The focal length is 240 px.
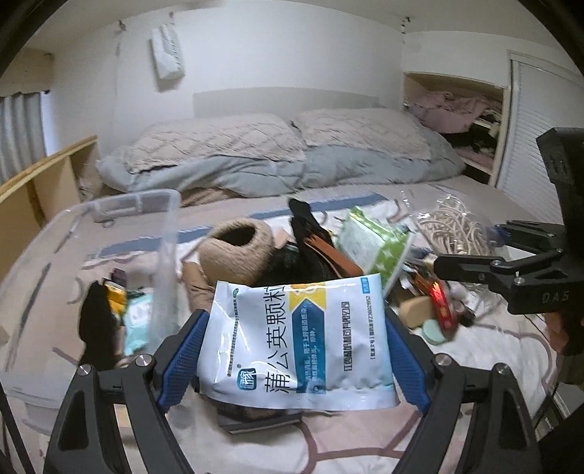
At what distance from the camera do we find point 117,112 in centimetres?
82.3

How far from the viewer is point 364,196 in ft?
2.616

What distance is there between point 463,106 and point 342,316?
5.385ft

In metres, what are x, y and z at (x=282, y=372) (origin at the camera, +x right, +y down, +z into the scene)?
(-0.004, 0.061, 0.093)

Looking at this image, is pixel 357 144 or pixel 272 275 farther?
pixel 357 144

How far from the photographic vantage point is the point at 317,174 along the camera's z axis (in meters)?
0.872

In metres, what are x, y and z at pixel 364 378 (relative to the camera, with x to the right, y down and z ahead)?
(0.032, 0.062, 0.086)

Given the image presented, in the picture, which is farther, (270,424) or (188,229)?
(188,229)

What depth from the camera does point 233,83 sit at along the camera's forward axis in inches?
39.54

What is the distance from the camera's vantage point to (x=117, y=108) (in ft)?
2.665

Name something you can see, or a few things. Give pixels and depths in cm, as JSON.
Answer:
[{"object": "green packet", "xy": [373, 243], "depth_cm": 39.1}, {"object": "patterned bedcover", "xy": [331, 444], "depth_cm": 19.5}, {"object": "fuzzy tan slipper", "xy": [236, 250], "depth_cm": 37.9}]

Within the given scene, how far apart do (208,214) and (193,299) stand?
413 millimetres

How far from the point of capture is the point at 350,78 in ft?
3.899

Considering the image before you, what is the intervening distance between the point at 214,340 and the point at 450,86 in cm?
186.1

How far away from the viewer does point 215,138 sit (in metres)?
0.791

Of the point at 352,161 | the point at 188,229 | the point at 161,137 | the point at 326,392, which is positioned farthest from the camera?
the point at 352,161

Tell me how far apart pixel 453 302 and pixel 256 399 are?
40.7 cm

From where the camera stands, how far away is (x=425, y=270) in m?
0.412
